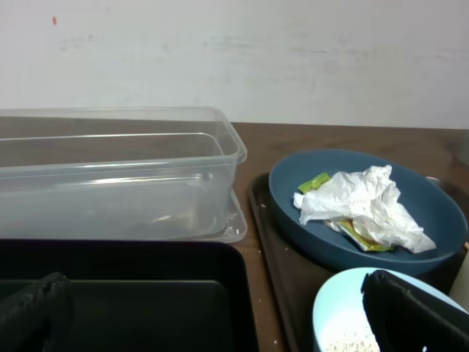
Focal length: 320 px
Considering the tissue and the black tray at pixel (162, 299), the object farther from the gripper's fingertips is the tissue.
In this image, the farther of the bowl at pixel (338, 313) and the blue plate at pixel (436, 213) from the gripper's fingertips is the blue plate.
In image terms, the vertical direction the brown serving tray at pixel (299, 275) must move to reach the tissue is up.
